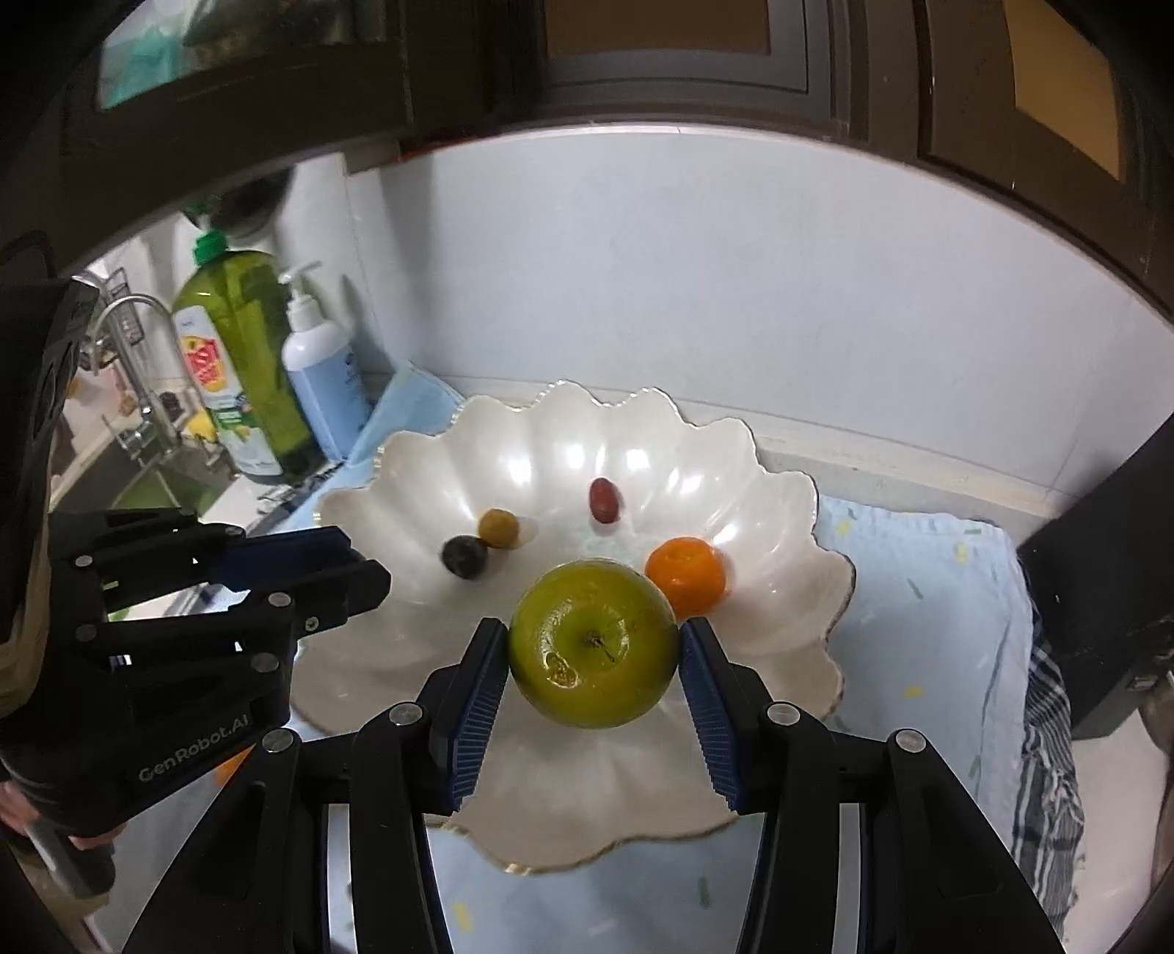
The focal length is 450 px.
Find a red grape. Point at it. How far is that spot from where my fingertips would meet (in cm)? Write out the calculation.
Where the fingertips would meet: at (597, 629), depth ≈ 12.9 cm
Red grape: at (606, 501), depth ≈ 29.3 cm
Forward = object depth − fingertip depth = 29.3 − 12.9 = 16.4 cm
Right of the fingertips ≈ 0.7 cm
Down from the fingertips ≈ -3.9 cm
Distance = √(forward² + right² + down²) = √(16.4² + 0.7² + (-3.9)²) = 16.9 cm
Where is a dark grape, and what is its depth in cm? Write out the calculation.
Pixel: (464, 556)
Edge pixels: (449, 540), (482, 573)
Apparent size = √((482 − 449)² + (573 − 540)²) = 47 px
True size ≈ 2.8 cm
Depth = focal length × true size ÷ apparent size = 450 × 2.8 ÷ 47 = 26.8 cm
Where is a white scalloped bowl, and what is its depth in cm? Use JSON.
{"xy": [771, 507], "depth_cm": 23.8}
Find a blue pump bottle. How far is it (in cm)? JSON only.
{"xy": [323, 382], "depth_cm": 30.8}
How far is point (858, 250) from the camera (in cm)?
19.5
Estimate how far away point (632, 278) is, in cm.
25.7
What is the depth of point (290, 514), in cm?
31.4
